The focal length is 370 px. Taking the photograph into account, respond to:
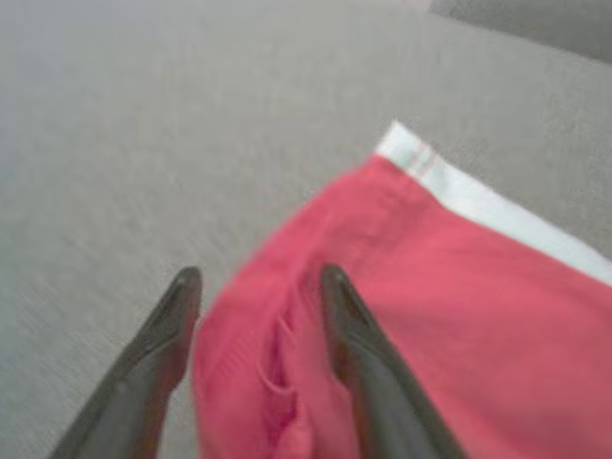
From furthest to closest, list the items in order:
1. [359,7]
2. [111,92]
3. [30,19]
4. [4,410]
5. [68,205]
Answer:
1. [30,19]
2. [359,7]
3. [111,92]
4. [68,205]
5. [4,410]

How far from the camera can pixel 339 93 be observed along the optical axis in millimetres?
239

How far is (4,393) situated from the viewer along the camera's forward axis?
0.157 meters

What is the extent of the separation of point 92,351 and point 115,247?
5.6 cm

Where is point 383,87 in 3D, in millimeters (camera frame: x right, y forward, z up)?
(47, 241, 88)

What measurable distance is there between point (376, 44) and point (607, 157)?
15.3 cm

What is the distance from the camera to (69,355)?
0.533ft

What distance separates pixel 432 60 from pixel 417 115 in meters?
0.057

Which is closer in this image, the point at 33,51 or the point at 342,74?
the point at 342,74

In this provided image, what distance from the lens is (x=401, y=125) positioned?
221mm

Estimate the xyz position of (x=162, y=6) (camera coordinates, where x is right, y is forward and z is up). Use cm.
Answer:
(-12.8, 32.0, 19.9)

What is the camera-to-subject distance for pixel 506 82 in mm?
242

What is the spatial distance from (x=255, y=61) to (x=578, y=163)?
20.1 centimetres

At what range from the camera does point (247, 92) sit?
0.801 feet

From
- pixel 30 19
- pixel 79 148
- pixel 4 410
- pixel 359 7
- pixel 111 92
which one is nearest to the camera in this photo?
pixel 4 410

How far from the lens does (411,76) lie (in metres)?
0.246

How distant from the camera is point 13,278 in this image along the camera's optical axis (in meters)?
0.185

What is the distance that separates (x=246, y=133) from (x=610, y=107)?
8.16 inches

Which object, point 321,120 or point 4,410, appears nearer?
point 4,410

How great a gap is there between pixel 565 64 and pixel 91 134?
309 mm

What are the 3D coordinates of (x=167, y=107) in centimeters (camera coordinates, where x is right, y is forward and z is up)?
(-9.3, 24.1, 8.2)

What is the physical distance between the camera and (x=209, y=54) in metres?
0.272

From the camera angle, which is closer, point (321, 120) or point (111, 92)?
point (321, 120)
